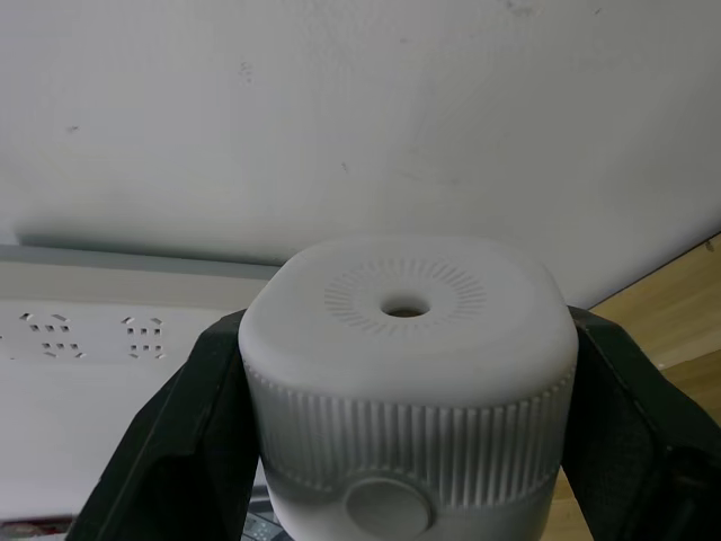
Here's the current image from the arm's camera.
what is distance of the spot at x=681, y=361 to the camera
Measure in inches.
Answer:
9.5 in
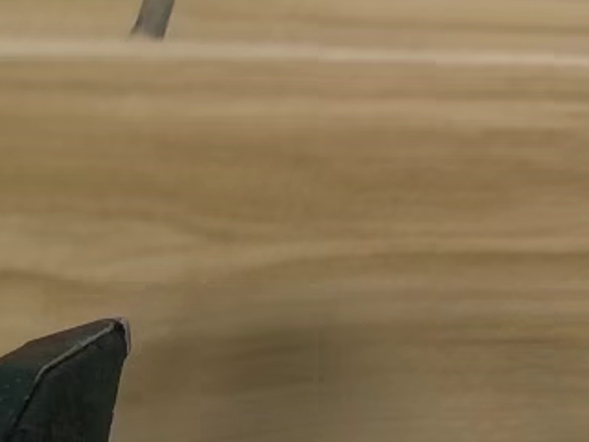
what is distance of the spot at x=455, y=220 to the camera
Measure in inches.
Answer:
5.8 in
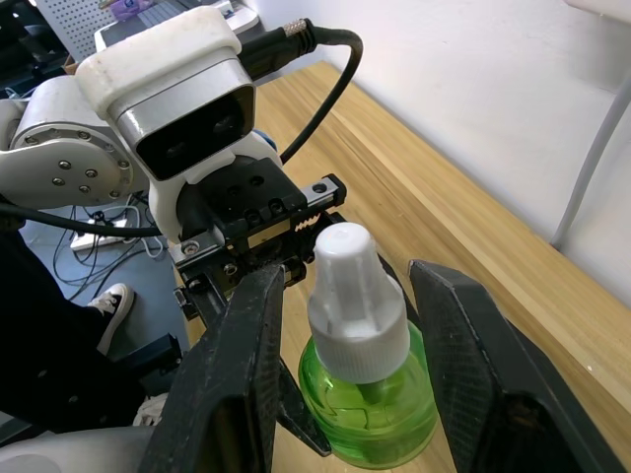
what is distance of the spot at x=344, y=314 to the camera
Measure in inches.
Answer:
3.7 in
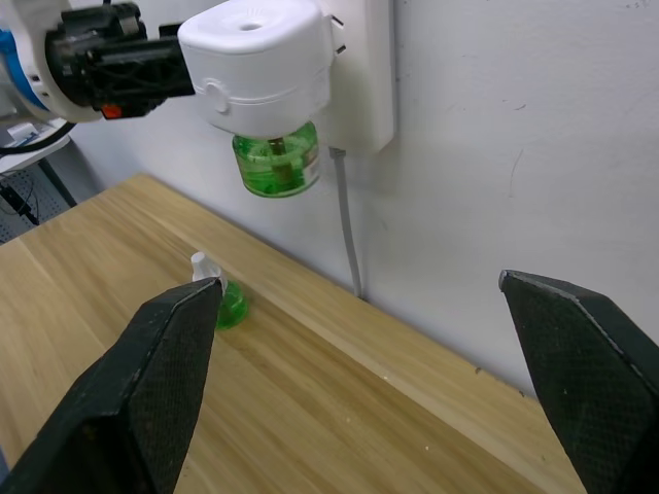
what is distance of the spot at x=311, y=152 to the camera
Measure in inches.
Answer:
8.1 in
